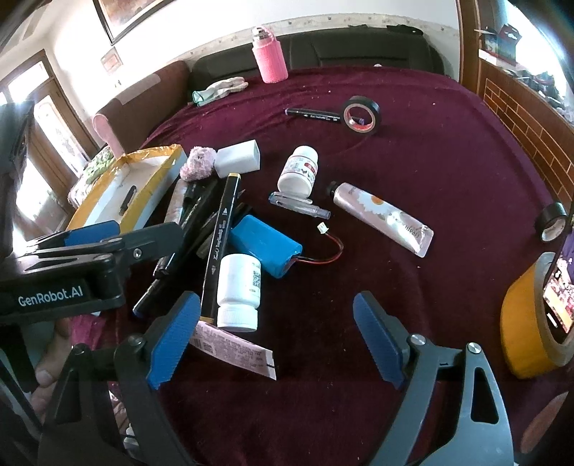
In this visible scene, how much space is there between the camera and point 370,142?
0.878 ft

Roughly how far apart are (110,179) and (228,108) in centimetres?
32.1

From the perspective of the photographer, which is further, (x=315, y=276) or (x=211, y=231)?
(x=211, y=231)

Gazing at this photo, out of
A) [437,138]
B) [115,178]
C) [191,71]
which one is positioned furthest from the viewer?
[191,71]

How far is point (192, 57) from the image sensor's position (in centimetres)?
136.1

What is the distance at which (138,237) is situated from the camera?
9.6cm

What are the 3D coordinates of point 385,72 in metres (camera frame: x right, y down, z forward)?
(0.314, -0.464, 0.444)

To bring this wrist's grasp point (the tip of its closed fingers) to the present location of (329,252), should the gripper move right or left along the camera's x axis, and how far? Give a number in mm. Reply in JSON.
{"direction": "right", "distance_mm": 45}

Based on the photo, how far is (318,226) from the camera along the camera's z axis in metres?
0.197

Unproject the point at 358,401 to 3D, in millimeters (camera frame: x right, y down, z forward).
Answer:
(57, 115, 113)

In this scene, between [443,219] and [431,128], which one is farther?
[431,128]

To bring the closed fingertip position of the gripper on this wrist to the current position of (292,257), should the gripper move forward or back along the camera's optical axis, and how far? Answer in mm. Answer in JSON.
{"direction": "forward", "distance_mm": 50}

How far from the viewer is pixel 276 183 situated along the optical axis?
10.19 inches

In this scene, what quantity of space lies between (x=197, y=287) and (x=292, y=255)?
3.81 inches

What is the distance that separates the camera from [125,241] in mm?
88

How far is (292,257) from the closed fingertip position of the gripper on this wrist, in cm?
5.4

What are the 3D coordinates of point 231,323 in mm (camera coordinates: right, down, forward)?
(-31, 62, 146)

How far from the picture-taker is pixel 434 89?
1.133 feet

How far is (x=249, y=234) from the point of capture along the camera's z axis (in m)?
0.200

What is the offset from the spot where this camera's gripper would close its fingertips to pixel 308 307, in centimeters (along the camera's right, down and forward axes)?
(2.5, 2.0, 3.6)

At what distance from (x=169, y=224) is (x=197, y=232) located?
10.8 centimetres

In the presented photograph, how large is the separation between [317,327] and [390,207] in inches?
4.97

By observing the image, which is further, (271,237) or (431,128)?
(431,128)

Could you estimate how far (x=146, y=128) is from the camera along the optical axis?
4.048 feet

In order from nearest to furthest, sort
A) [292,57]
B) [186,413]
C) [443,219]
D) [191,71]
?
[186,413], [443,219], [292,57], [191,71]

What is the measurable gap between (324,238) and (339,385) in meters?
0.126

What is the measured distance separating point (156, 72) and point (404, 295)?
6.414ft
